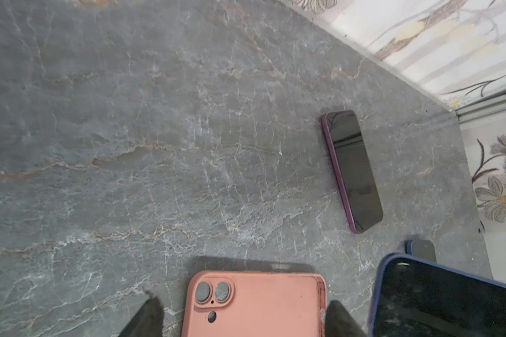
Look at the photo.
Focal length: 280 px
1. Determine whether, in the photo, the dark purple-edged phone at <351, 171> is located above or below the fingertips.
above
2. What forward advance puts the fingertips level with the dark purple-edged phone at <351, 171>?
approximately 9 in
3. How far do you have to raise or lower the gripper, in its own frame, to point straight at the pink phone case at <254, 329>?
down 5 in
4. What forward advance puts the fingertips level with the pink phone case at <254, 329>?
approximately 3 in
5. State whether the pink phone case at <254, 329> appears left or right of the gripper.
right
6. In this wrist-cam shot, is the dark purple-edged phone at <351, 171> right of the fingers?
yes
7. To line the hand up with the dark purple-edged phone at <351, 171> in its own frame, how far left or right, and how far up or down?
right 5 in, down 3 in
